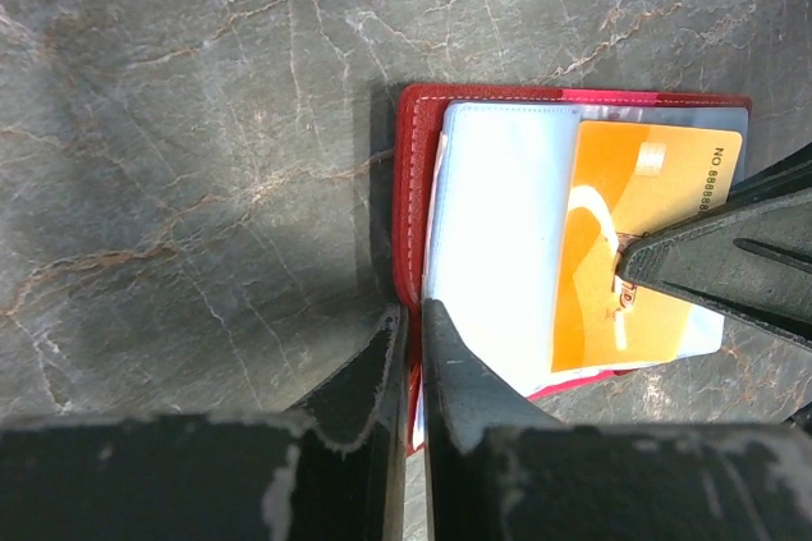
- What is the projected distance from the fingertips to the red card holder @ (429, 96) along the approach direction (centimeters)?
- Roughly 3 centimeters
